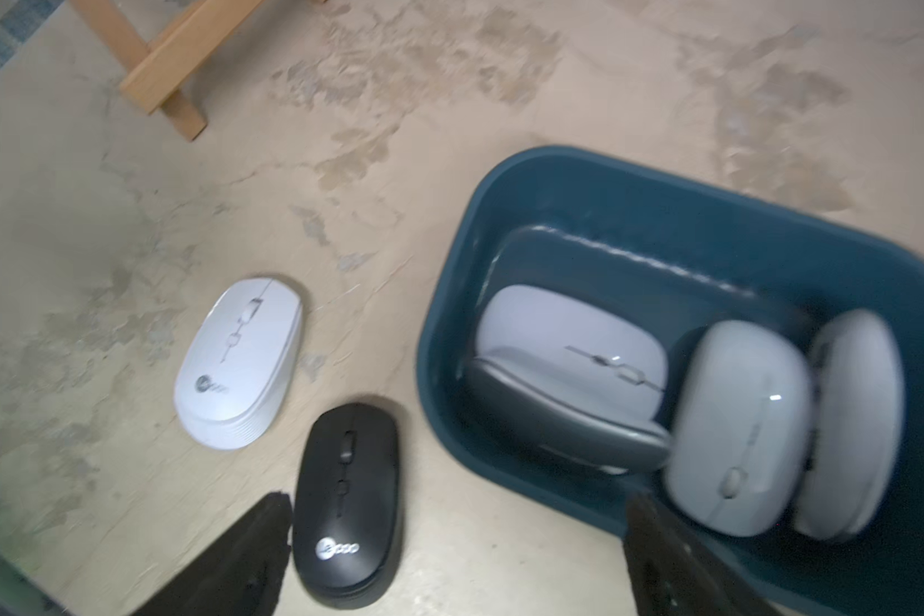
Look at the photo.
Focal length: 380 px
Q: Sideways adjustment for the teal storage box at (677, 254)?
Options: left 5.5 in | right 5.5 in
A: right 5.5 in
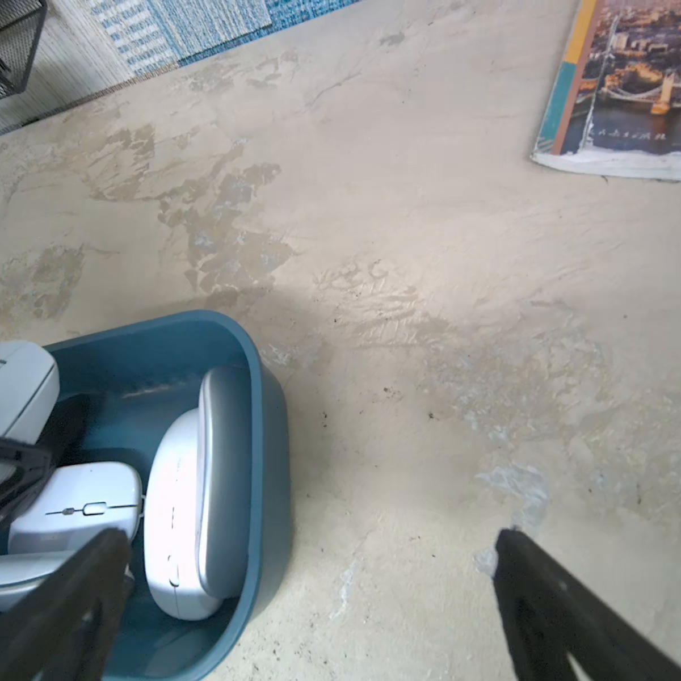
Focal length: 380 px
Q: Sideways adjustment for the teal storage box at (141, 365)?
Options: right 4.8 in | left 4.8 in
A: left 4.8 in
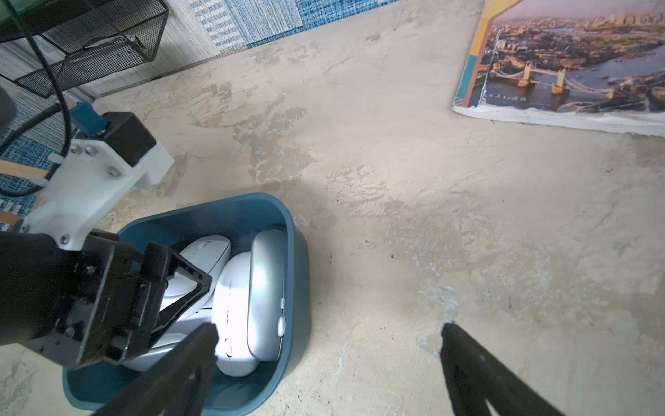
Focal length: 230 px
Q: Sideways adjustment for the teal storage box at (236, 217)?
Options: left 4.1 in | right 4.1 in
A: left 4.1 in
